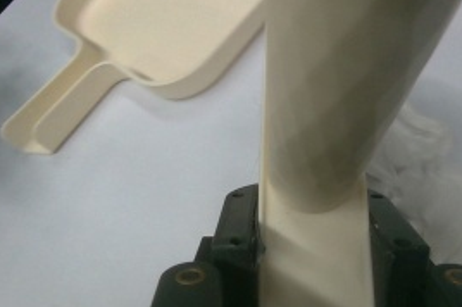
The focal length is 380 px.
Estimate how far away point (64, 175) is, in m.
0.238
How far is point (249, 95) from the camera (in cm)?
21.2
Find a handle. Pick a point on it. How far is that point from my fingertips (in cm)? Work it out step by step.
Where the fingertips would meet: pixel (296, 220), depth ≈ 11.2 cm
Handle: pixel (42, 125), depth ≈ 23.6 cm
Forward = object depth - fingertip depth = 23.6 - 11.2 = 12.4 cm
Right of the fingertips ≈ -15.1 cm
Down from the fingertips ≈ -5.3 cm
Distance = √(forward² + right² + down²) = √(12.4² + (-15.1)² + (-5.3)²) = 20.2 cm
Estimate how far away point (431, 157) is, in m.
0.161
